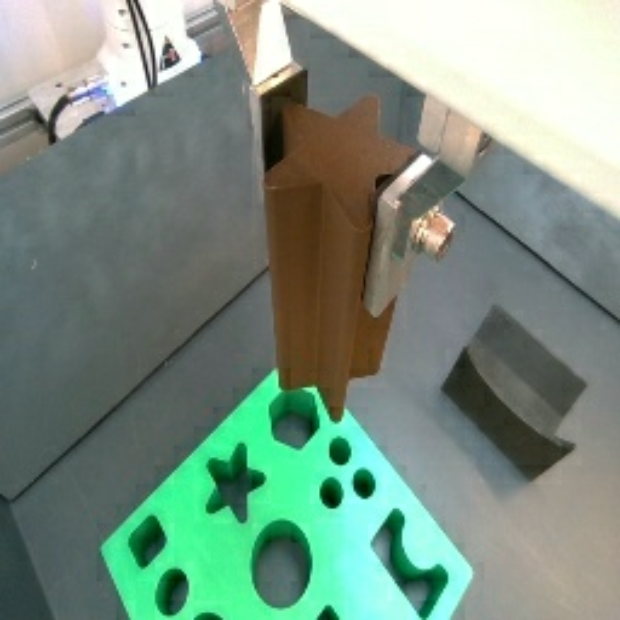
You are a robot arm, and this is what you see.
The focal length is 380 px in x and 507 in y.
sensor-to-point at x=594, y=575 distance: 0.37 meters
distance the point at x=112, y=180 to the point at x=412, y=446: 0.39 meters
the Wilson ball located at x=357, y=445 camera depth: No Wilson ball visible
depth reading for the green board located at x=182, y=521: 0.33 meters
